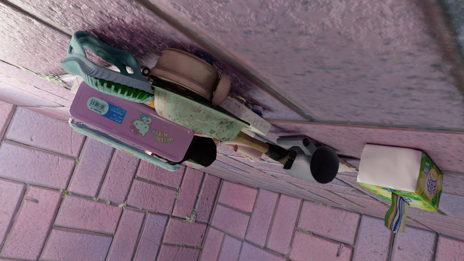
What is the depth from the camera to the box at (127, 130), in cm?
60.4
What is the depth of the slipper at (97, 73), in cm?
50.1
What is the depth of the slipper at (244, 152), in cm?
95.3
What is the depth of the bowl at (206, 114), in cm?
49.8
